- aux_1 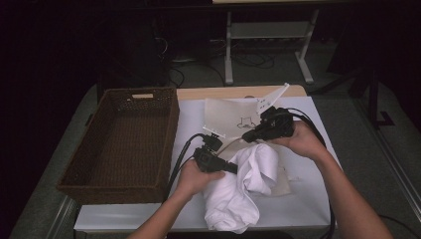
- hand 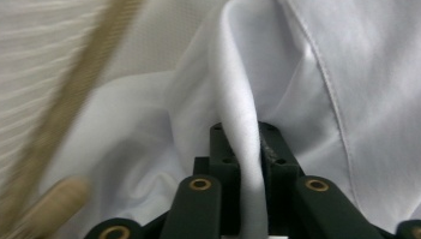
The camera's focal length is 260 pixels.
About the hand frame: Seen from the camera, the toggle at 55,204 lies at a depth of five inches.
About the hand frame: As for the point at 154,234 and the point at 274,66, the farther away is the point at 274,66.
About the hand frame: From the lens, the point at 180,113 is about six inches away.
